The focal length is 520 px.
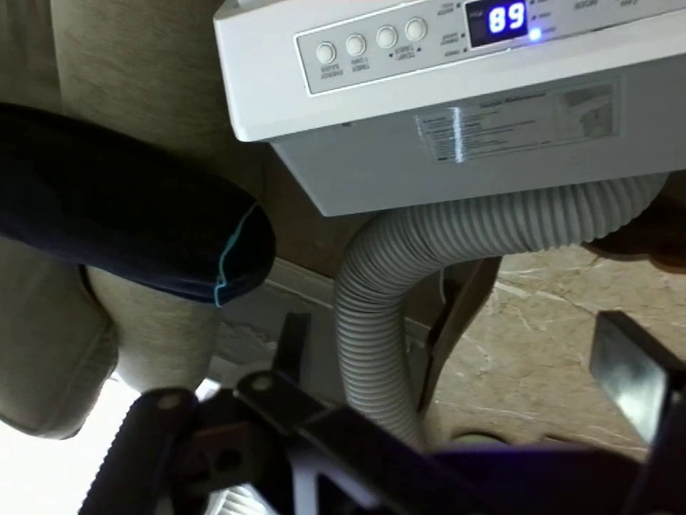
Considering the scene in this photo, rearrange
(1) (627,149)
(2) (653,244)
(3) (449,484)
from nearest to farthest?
(3) (449,484), (1) (627,149), (2) (653,244)

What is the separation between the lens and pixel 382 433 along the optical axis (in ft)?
0.30

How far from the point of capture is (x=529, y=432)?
3.336 feet

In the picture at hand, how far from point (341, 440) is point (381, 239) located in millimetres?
712

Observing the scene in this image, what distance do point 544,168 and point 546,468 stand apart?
0.41 metres

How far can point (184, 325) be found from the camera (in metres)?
0.95

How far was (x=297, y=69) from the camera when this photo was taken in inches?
16.78

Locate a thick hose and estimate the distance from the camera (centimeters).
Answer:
(381, 287), 85.4 centimeters

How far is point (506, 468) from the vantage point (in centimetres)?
9.0

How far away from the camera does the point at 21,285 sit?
2.893 ft

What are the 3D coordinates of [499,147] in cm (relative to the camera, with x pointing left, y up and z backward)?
(-13.3, 9.3, -44.3)

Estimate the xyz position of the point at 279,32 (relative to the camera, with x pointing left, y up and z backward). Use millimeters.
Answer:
(51, 179, -419)

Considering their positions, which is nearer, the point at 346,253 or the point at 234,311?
the point at 346,253

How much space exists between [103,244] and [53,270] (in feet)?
1.18

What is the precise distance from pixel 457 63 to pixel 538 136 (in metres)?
0.10

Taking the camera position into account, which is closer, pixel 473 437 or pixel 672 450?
pixel 672 450

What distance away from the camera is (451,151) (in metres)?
0.46

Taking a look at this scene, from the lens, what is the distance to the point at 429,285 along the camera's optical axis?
5.414 feet
